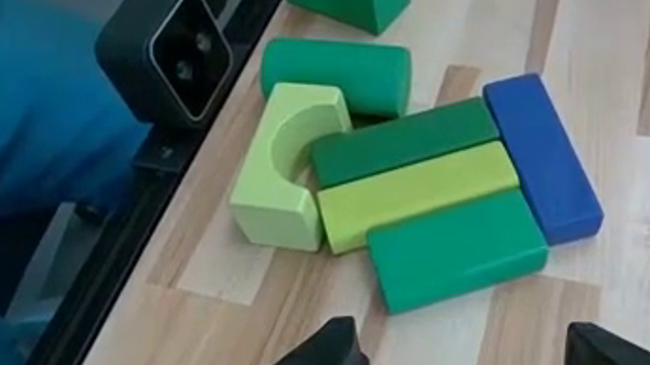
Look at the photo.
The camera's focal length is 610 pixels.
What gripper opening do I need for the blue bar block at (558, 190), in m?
0.024m
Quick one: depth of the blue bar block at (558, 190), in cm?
22.8cm
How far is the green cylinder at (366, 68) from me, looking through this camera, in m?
0.253m
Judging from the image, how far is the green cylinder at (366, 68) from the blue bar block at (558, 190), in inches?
3.7in
